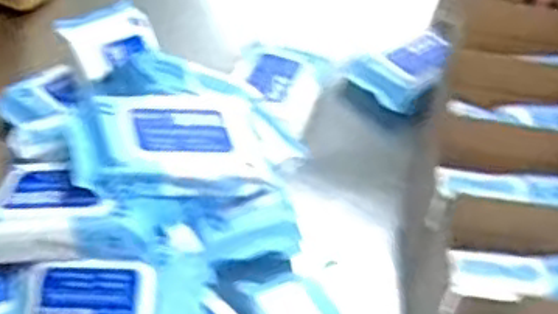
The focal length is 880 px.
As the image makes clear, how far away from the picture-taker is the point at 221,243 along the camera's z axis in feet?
2.75

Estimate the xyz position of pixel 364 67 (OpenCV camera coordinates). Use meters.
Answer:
(0.115, -0.120, 1.187)

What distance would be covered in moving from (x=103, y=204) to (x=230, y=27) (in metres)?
1.22

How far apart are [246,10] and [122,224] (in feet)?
4.07

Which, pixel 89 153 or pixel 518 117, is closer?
pixel 89 153

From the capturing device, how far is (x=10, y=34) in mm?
1209

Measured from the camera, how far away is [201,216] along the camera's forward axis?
85.2cm

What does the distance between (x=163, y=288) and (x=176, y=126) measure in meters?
0.15

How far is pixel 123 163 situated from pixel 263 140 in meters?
0.17

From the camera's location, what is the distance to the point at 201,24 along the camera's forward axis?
72.73 inches

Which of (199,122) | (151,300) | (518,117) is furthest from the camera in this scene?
(518,117)

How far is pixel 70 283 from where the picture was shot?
2.463ft

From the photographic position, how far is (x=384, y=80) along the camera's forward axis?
1.14m

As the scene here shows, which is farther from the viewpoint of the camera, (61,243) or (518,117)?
(518,117)

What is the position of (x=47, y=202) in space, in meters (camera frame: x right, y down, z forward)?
(-0.203, 0.040, 0.763)

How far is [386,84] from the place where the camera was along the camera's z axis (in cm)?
113.5

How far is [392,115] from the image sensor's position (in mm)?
1140

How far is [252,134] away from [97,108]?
0.16 meters

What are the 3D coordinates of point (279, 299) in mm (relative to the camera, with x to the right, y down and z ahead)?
(0, 133, 824)

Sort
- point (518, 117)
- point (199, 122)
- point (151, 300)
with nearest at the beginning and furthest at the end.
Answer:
point (151, 300), point (199, 122), point (518, 117)

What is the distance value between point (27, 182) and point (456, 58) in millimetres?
505

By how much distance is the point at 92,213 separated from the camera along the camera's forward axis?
0.75 m

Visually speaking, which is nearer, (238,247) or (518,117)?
(238,247)
